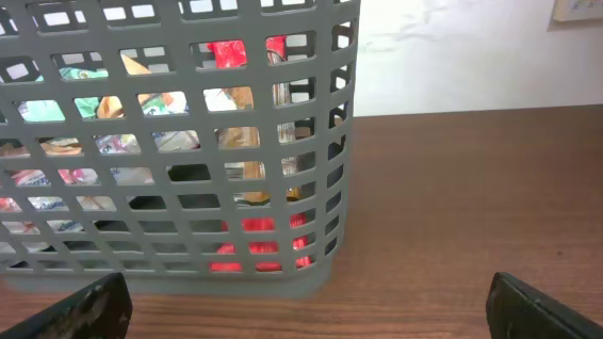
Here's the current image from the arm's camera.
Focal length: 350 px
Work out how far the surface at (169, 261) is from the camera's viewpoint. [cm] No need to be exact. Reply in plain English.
About 28 centimeters.
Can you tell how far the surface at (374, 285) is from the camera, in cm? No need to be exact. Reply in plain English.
That's 30 centimeters.
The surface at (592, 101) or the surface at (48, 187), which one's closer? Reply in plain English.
Looks like the surface at (48, 187).
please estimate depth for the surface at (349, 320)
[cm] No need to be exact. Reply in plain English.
Approximately 28 centimeters.
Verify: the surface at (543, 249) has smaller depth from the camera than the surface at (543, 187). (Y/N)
Y
